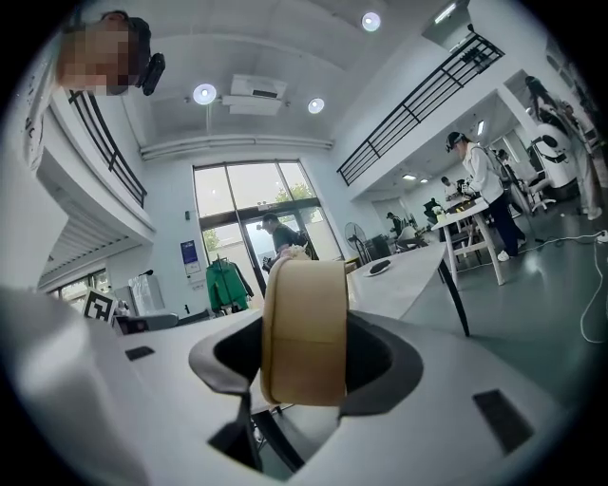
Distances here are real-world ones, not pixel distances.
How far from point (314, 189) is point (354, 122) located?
251.0 centimetres

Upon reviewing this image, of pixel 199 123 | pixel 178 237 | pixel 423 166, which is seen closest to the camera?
pixel 178 237

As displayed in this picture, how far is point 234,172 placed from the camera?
11.612ft

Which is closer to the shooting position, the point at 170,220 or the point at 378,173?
the point at 170,220

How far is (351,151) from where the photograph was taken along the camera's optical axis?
4095 mm

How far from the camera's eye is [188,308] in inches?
81.57

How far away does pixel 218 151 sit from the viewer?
3172 mm

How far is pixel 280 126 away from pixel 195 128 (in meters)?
2.723

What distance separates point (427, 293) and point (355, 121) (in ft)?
16.929

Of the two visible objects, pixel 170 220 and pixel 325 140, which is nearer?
pixel 170 220

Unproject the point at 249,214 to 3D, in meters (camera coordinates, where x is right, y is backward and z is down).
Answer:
(-1.319, -3.329, -0.608)

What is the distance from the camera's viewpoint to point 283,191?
3994 millimetres

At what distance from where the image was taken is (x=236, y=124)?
340.2 centimetres

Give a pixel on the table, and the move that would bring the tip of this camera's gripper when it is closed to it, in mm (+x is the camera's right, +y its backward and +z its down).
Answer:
(408, 271), offset (438, -400, 74)

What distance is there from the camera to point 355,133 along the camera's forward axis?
3719 mm

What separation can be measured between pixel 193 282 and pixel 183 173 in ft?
8.505

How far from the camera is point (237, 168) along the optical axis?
361.6cm

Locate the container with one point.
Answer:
(304, 328)

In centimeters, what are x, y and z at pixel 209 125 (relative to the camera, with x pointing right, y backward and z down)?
(-233.9, -260.9, -283.9)
